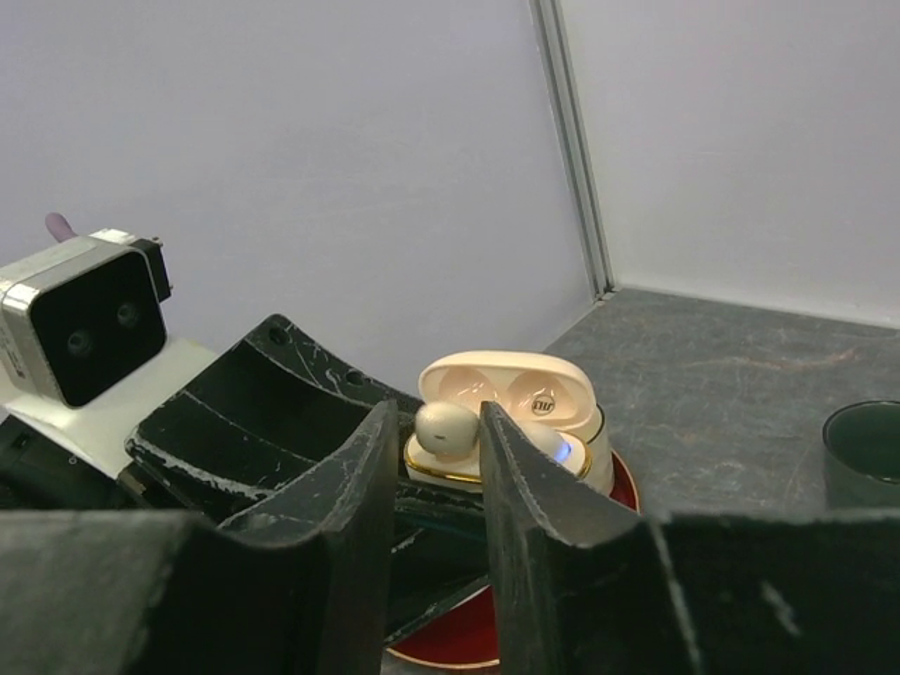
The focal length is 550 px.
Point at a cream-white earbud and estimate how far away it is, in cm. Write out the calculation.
Pixel: (445, 425)
Edge pixels: (442, 457), (449, 403)
Apparent span = sqrt((449 - 442)^2 + (457 - 403)^2) = 54 px
Physical span ≈ 1.5 cm
Distance = focal length * physical span / apparent span = 550 * 1.5 / 54 = 15.3 cm
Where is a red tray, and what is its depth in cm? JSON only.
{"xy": [457, 640], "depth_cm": 45.5}
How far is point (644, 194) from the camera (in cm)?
81.7
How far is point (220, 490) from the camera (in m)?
0.15
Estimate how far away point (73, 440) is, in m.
0.16
